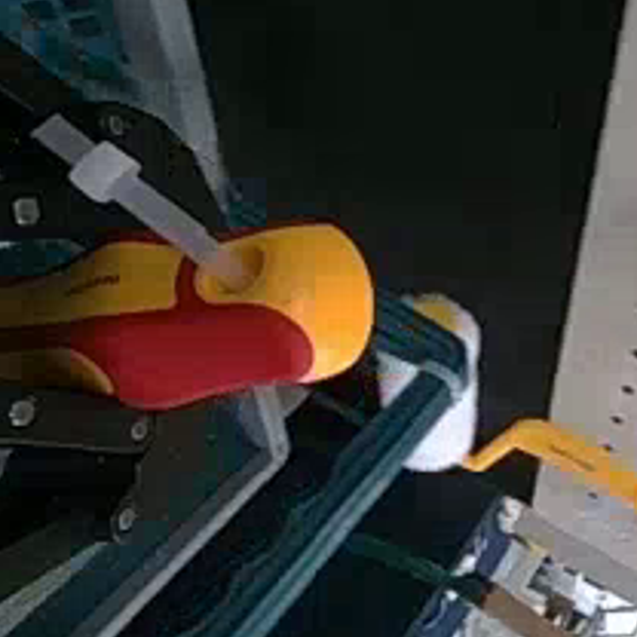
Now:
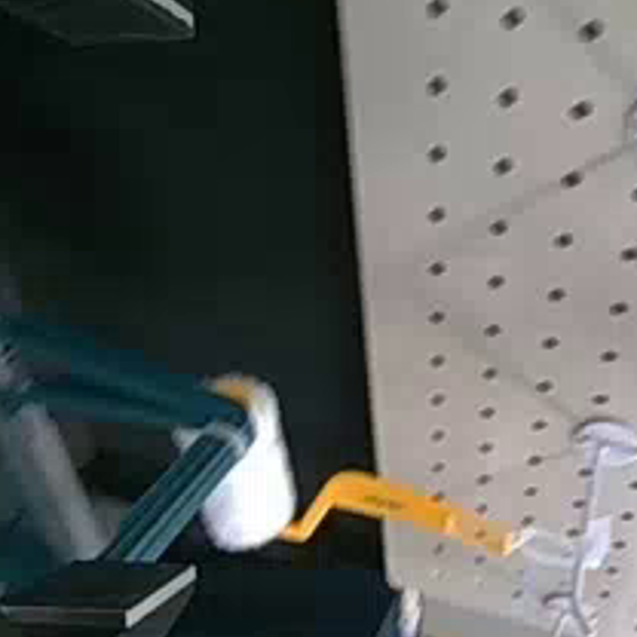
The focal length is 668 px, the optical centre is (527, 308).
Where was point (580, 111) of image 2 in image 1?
out of view
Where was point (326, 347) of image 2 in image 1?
[522, 273]
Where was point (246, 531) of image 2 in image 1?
[432, 457]
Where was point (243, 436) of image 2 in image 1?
[457, 381]
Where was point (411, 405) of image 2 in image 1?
[606, 354]
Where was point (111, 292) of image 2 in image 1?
[313, 177]
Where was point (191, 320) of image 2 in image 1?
[387, 218]
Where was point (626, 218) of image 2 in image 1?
out of view
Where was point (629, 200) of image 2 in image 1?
out of view
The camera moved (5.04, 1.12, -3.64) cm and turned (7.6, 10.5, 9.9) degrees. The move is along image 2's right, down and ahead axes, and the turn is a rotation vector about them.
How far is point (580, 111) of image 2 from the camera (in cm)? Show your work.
In image 1: out of view, so can't triangulate
Depth ~ 25.1 cm
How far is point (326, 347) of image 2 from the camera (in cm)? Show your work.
In image 1: (522, 273)
Lens distortion: small
Corrected for the turn = (522, 273) rotated by (-7.6, -10.5, -9.9) degrees = (400, 374)
Parallax in x = 400 - 326 = 74 px
Pixels from centre = 400 - 527 = -127 px
Depth = (focal length * move right - pixels from centre * move ahead) / parallax = (668 * 5.04 - (-127) * (-3.64)) / 74 = (3366.72 - 462.28) / 74 = 2904.44 / 74 = 39.2 cm
